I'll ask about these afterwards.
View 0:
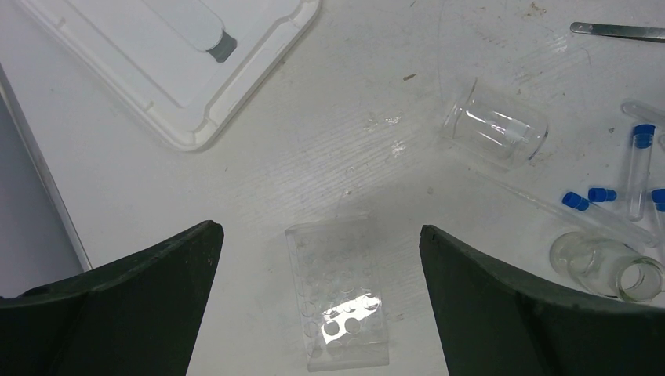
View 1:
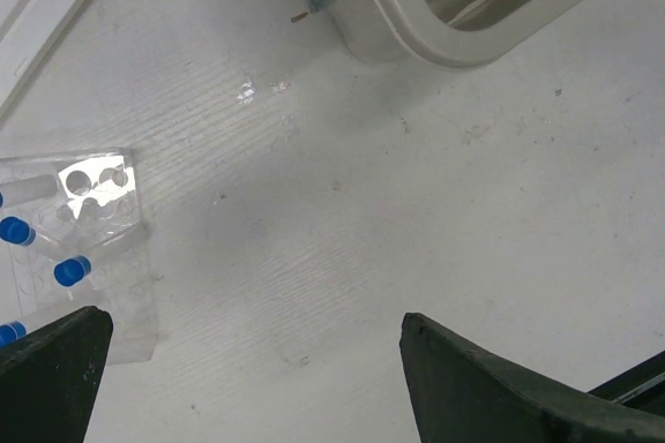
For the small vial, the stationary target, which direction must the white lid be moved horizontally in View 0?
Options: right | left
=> right
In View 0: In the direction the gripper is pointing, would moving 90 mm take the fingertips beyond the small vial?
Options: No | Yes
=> No
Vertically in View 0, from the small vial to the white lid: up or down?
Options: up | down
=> up
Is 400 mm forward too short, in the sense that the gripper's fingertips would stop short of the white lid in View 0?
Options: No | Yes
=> No
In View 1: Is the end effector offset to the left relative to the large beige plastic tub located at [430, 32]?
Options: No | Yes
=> Yes
